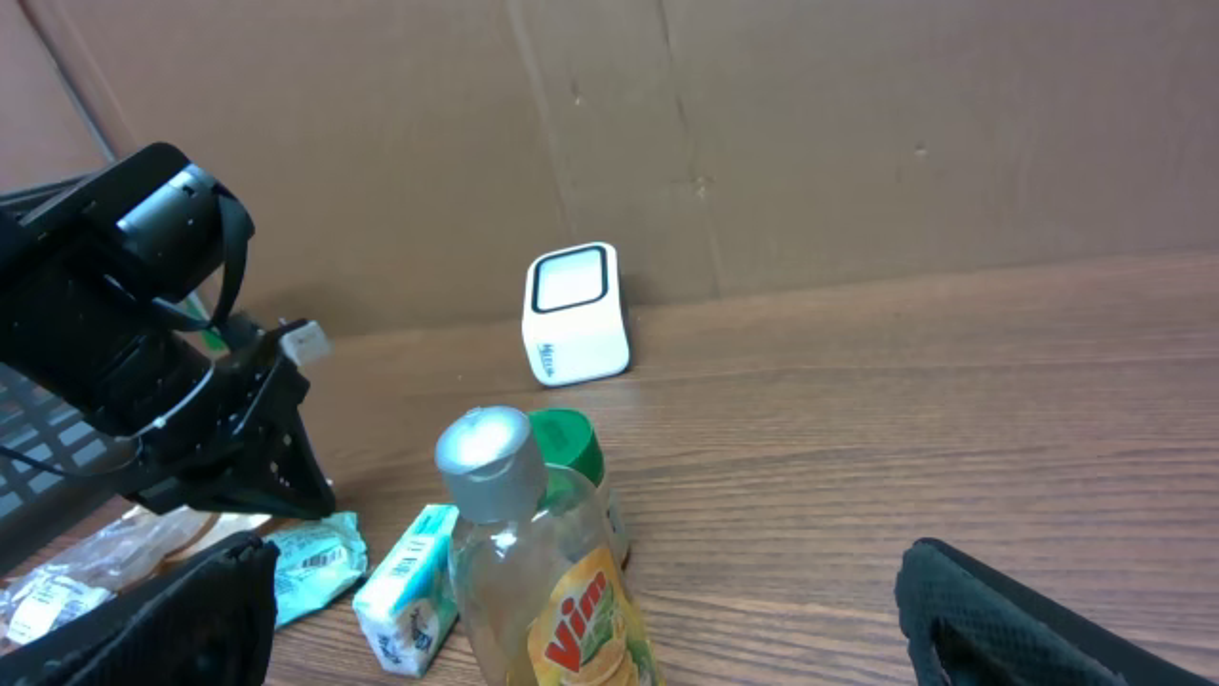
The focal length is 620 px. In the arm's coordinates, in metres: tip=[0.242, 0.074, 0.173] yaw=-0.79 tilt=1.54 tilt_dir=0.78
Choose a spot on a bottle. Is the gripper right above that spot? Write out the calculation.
Bottle: pixel (543, 572)
Where the gripper would land: below the picture
Gap right in the picture ≈ -0.038 m
Gap up in the picture ≈ 0.071 m
Picture right, in the arm's axes = (cos(yaw), sin(yaw)) = (cos(-0.79), sin(-0.79)) = (0.704, -0.710)
Picture up, in the arm's axes = (-sin(yaw), cos(yaw)) = (0.710, 0.704)
Move = gap right × picture right + gap up × picture up = -0.038 × (0.704, -0.710) + 0.071 × (0.710, 0.704) = (0.024, 0.077) m
Goal = tip + move = (0.242, 0.074) + (0.024, 0.077) = (0.266, 0.151) m
Distance to move = √(0.024² + 0.077²) = 0.081 m
Lined up (within 0.02 m)? 0.081 ≥ 0.02, so no
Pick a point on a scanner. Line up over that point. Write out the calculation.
Scanner: pixel (574, 313)
Where the gripper would land: below the picture
Gap right in the picture ≈ -0.063 m
Gap up in the picture ≈ 0.420 m
Picture right, in the arm's axes = (cos(yaw), sin(yaw)) = (cos(-0.79), sin(-0.79)) = (0.704, -0.710)
Picture up, in the arm's axes = (-sin(yaw), cos(yaw)) = (0.710, 0.704)
Move = gap right × picture right + gap up × picture up = -0.063 × (0.704, -0.710) + 0.420 × (0.710, 0.704) = (0.254, 0.340) m
Goal = tip + move = (0.242, 0.074) + (0.254, 0.340) = (0.496, 0.414) m
Distance to move = √(0.254² + 0.340²) = 0.424 m
Lined up before the move (within 0.02 m)? 0.424 ≥ 0.02, so no
